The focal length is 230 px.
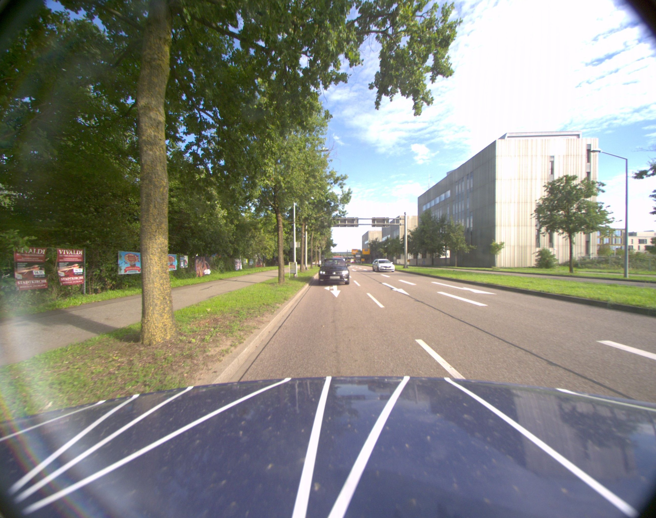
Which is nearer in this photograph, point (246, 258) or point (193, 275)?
point (193, 275)

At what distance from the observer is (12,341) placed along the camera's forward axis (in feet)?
14.7

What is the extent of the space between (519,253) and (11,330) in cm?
5575

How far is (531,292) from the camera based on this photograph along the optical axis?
9117 millimetres

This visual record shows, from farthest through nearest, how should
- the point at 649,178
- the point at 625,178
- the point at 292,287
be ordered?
the point at 625,178, the point at 649,178, the point at 292,287

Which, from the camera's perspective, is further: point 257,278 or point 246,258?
point 246,258

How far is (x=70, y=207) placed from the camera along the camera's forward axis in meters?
8.32

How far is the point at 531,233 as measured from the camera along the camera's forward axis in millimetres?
41832

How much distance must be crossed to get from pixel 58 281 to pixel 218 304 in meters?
4.78

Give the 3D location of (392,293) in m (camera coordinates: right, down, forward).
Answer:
(3.04, 1.50, 10.99)

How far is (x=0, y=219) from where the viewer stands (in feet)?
28.4

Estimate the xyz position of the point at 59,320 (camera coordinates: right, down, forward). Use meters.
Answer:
(-6.79, 1.48, 5.81)

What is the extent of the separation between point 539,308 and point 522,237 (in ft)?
148

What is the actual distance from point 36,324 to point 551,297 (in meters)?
15.1

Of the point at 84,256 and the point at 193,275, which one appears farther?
the point at 193,275

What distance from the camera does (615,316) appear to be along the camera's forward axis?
612cm

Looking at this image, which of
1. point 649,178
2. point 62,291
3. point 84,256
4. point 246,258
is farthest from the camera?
point 246,258

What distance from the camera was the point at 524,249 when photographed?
41.9 metres

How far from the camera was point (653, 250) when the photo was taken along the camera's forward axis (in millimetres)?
40402

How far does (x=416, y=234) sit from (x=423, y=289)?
1697 inches

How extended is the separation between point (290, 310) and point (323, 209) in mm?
17460

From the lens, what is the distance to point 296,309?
7852mm

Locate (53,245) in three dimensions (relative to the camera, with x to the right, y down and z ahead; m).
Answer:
(-10.05, -0.57, 8.40)
